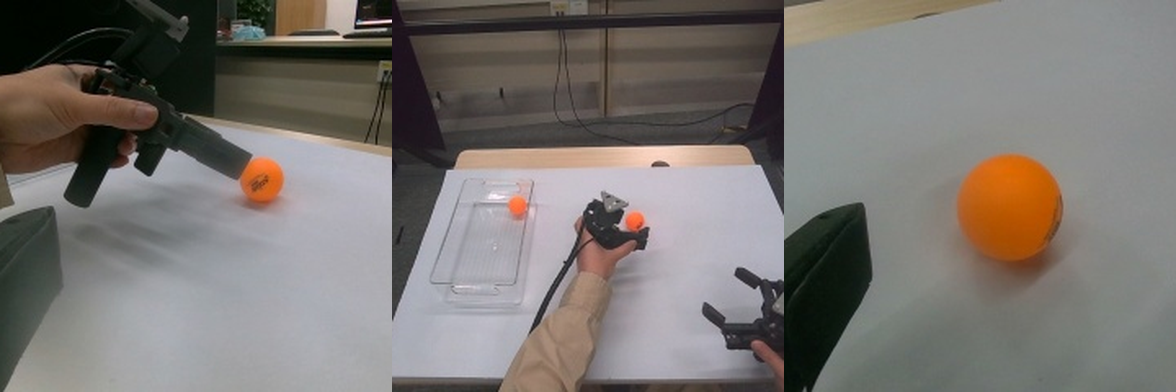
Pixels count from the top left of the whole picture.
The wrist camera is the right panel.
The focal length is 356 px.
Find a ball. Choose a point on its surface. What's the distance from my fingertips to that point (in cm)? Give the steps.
Where the fingertips would meet: pixel (1020, 219), depth ≈ 11.4 cm
Ball: pixel (1010, 206), depth ≈ 12.0 cm
Forward = object depth − fingertip depth = 12.0 − 11.4 = 0.6 cm
Right of the fingertips ≈ -0.3 cm
Down from the fingertips ≈ -0.4 cm
Total distance = √(forward² + right² + down²) = √(0.6² + (-0.3)² + (-0.4)²) = 0.8 cm
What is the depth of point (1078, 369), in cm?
12.1
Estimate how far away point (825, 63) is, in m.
0.213
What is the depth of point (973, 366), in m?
0.119
